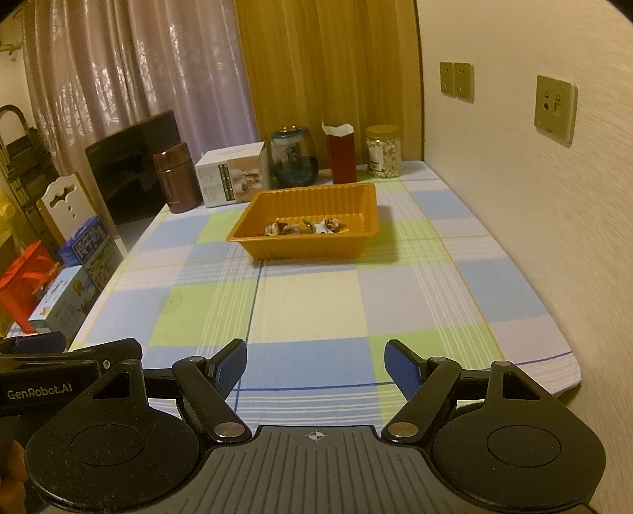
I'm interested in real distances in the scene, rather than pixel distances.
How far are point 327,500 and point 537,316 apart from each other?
1.505 ft

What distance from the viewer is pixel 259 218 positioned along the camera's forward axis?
632 mm

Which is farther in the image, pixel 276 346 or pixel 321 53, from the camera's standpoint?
pixel 321 53

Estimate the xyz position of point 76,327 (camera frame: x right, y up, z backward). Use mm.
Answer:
(-791, -179, -736)

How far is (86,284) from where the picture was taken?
82.5 centimetres

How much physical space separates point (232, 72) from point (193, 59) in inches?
10.31

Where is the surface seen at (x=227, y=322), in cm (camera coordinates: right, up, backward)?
(-13.8, -7.8, -44.7)

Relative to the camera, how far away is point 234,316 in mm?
456

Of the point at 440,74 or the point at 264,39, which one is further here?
the point at 264,39

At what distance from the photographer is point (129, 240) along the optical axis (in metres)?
1.09

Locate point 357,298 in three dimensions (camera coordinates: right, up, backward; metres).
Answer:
(0.063, -0.038, -0.449)

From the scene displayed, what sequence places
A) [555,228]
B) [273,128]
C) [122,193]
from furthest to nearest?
[122,193]
[273,128]
[555,228]

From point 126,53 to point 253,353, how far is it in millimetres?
1870

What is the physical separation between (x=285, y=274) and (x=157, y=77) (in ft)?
5.38

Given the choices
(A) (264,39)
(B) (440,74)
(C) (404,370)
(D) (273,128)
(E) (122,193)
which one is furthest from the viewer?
(E) (122,193)

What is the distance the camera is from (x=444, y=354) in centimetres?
34.6

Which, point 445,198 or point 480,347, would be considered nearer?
point 480,347

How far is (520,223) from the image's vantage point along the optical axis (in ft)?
1.38

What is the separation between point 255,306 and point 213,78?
1528 millimetres

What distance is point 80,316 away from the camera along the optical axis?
0.76 metres

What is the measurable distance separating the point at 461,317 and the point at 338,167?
0.52 meters

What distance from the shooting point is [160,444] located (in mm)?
47

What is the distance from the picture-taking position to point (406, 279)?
46.5 cm
